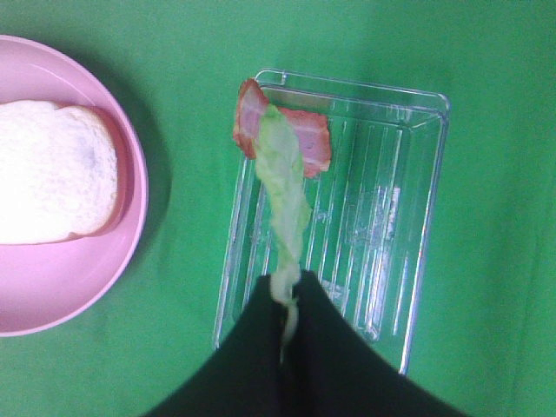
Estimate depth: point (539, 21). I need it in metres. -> It's about 0.335 metres away.
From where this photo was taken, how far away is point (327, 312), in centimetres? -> Its depth is about 9.4 centimetres.
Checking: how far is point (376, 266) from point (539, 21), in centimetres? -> Around 22.5 centimetres.
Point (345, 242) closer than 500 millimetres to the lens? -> Yes
